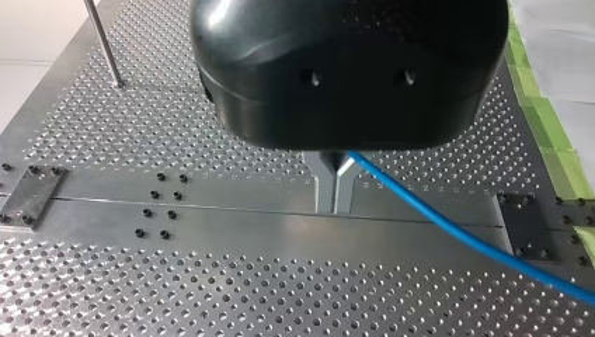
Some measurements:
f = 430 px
Estimate depth: pixel 286,250. Report lengths in millimetres. Digits only. -> 507
From the camera, how far is pixel 232,211 in millimetres? Digits only. -> 543
the depth at pixel 156,205 in millimetres? Digits only. -> 545
Can you see whether pixel 511,108 or pixel 240,191 is farther from the camera? -> pixel 511,108
Camera-to-pixel 135,42 range in millimetres? Digits only. -> 783
So how far away from us is pixel 173,215 in this picture in millimetres? Digits only. -> 534
Based on this photo, what's the distance between pixel 232,211 and pixel 173,215 in millimetres? Digits only. -> 73
